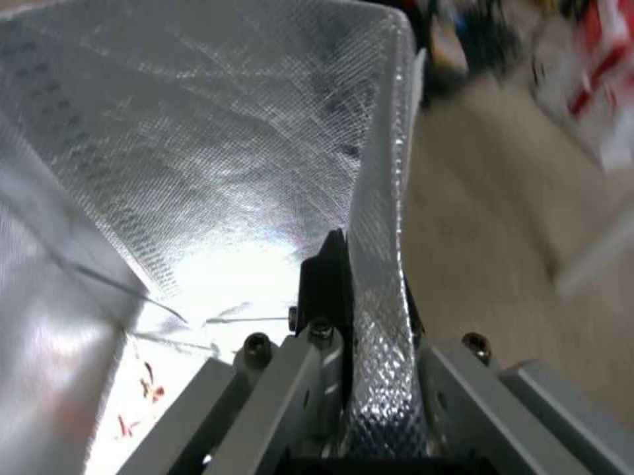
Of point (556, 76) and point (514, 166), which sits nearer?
point (514, 166)

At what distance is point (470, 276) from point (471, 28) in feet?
2.57

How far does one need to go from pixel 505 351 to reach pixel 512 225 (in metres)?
0.28

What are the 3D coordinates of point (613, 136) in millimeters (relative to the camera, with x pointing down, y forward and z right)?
(-230, 935, 863)

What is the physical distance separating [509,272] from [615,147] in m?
0.67

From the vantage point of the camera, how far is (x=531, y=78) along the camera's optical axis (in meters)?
1.19

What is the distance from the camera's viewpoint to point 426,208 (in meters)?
0.64

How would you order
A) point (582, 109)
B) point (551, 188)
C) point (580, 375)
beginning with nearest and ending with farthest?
point (580, 375) → point (551, 188) → point (582, 109)

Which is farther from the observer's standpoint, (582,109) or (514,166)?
(582,109)

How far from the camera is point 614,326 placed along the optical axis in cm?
60.6

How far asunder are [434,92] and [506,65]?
1.545 feet

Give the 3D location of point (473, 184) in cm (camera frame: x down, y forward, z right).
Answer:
(-9.6, 73.6, 35.5)

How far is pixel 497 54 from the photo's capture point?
1009 mm

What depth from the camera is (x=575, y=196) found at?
32.88 inches

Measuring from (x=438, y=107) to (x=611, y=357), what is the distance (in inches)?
22.30

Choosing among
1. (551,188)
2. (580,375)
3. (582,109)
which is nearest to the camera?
(580,375)

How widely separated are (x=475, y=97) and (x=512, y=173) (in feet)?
0.87

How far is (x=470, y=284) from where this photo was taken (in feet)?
1.85

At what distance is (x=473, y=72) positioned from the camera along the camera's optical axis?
2.995ft

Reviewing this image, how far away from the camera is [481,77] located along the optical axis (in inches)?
41.86

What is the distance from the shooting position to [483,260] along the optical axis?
609 millimetres

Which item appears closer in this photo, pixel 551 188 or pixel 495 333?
pixel 495 333

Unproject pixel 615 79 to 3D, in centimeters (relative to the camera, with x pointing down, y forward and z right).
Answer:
(-34.0, 89.7, 83.4)
